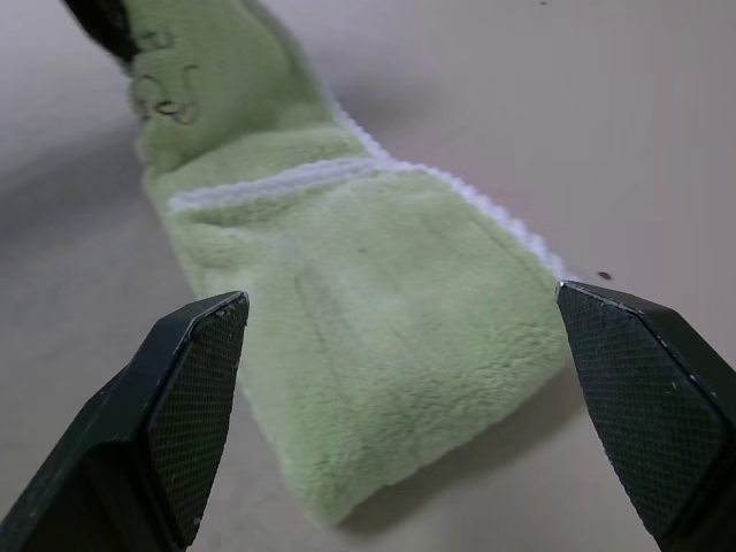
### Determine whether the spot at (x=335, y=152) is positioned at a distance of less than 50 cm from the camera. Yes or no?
Yes.

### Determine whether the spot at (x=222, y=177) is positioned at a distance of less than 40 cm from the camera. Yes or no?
Yes.

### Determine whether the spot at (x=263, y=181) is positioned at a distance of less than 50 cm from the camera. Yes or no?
Yes.

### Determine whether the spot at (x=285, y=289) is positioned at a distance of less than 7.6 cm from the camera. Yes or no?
No.

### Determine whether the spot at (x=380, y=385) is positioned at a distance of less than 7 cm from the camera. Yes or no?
No.

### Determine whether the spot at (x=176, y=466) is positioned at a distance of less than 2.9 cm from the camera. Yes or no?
No.

